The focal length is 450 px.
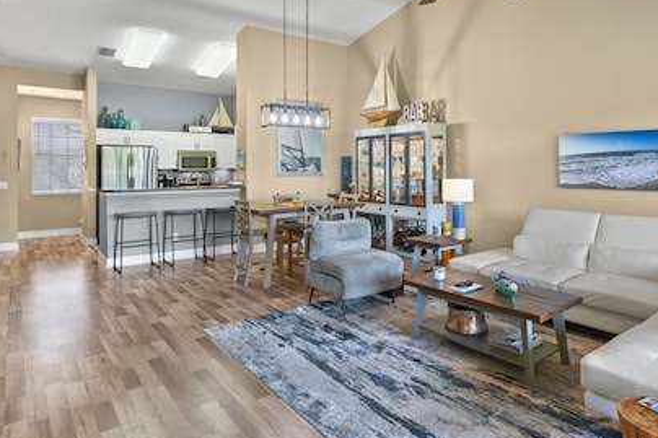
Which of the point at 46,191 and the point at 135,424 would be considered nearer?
the point at 135,424

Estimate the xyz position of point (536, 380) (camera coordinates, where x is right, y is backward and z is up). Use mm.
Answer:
(1343, -2855, -1026)

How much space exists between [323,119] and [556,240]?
3.09 metres

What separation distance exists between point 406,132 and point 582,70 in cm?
231

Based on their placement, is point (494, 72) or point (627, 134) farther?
point (494, 72)

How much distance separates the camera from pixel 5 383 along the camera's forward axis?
3291 mm

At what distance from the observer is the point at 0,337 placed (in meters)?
4.12

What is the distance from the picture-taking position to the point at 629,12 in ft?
12.1

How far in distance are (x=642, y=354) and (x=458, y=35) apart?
440 cm

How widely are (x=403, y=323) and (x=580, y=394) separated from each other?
1.58 metres

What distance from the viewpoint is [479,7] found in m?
5.05

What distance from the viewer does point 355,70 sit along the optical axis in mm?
7284

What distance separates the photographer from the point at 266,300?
4823 millimetres

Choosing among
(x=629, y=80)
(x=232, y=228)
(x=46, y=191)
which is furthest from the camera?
(x=46, y=191)

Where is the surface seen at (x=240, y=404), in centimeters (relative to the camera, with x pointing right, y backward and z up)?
(-49, -286, -107)

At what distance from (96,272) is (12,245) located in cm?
294

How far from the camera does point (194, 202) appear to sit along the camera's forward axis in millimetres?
7084

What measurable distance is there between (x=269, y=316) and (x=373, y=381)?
5.09 feet

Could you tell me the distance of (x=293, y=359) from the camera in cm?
340

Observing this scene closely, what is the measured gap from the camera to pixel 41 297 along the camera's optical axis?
530 centimetres

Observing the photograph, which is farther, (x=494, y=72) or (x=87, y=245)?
(x=87, y=245)

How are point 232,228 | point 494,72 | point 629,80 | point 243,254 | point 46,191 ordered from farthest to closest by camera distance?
point 46,191 > point 232,228 > point 243,254 > point 494,72 > point 629,80

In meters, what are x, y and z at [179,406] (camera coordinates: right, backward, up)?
(-0.84, -2.88, -1.07)
